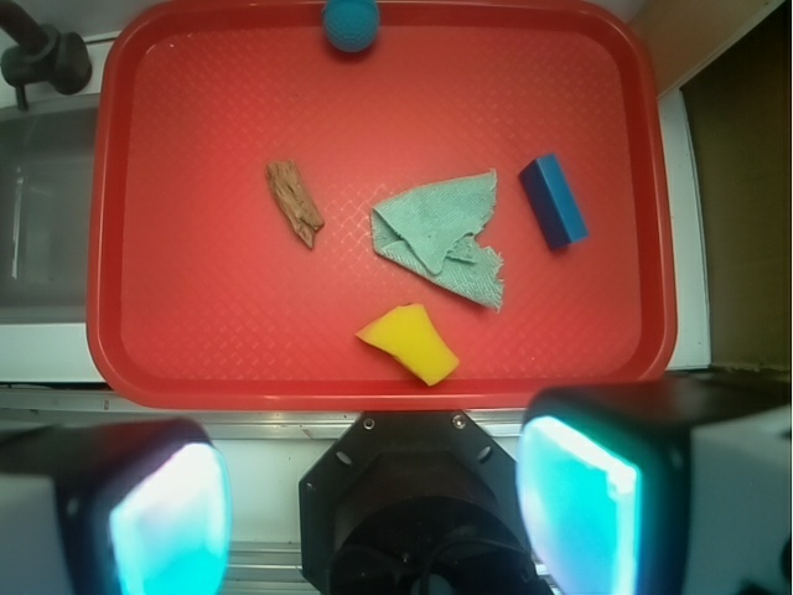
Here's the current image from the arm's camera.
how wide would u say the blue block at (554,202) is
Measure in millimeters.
27 mm

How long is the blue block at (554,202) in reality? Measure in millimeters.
61 mm

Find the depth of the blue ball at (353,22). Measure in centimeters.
27.0 cm

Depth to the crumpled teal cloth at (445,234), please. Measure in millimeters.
279 mm

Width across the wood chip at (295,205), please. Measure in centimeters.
2.2 cm

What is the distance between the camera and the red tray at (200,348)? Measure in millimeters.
284 mm

